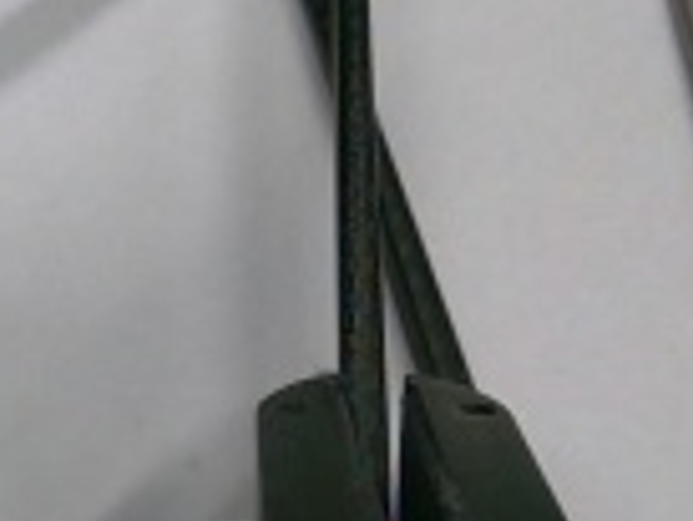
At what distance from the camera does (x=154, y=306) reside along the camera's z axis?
141 mm

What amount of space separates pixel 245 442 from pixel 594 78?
0.278 feet

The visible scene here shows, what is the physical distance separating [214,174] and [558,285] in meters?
0.050

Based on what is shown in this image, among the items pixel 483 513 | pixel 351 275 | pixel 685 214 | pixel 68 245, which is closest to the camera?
pixel 483 513

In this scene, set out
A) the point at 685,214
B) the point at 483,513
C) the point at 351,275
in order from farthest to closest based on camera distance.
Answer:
the point at 685,214 → the point at 351,275 → the point at 483,513

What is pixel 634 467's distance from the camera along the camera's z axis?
0.457 feet

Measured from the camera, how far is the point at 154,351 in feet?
0.451

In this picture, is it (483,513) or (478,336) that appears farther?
(478,336)

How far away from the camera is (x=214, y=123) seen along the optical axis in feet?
0.527

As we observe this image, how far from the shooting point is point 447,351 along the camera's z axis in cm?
14.3

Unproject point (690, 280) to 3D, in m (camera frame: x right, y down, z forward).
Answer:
(0.048, 0.003, 0.159)

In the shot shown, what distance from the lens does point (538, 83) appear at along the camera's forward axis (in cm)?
17.6

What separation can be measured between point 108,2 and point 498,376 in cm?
8.2

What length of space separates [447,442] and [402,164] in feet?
0.257

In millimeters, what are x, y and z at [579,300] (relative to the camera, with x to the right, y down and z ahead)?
(32, 6, 153)

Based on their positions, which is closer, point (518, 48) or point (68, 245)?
point (68, 245)

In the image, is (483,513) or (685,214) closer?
(483,513)

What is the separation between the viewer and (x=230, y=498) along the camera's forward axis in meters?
0.128

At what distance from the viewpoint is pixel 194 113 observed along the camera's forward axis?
161 millimetres

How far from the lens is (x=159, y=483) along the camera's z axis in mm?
127

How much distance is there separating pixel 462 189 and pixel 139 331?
0.052 meters

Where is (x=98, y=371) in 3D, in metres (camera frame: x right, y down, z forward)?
(-0.031, 0.014, 0.135)

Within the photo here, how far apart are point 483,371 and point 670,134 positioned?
0.055 metres
